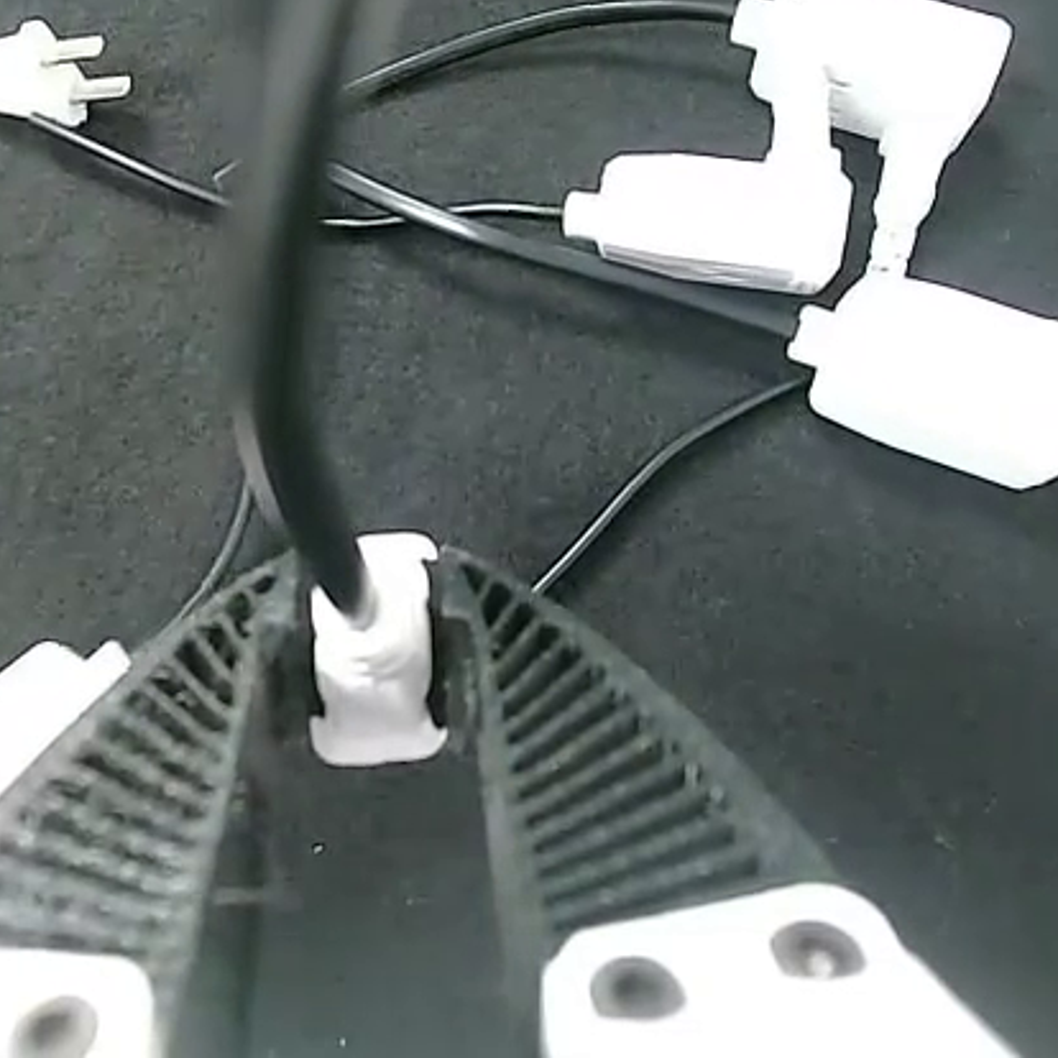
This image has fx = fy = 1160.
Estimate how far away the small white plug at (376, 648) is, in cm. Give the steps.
Real size ≈ 1.2 cm
Opposite edges: (314, 651), (429, 647)
Size in the image = √((429 − 314)² + (651 − 647)²) = 115 px
Depth = focal length × real size / size in the image = 1160 × 1.2 / 115 = 12.1 cm
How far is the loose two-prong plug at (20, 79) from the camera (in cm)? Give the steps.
Real size ≈ 2.3 cm
Opposite edges: (15, 117), (28, 21)
Size in the image = √((28 − 15)² + (117 − 21)²) = 97 px
Depth = focal length × real size / size in the image = 1160 × 2.3 / 97 = 27.5 cm
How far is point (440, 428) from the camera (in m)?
0.244
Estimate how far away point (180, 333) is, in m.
0.255
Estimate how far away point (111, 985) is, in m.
0.073
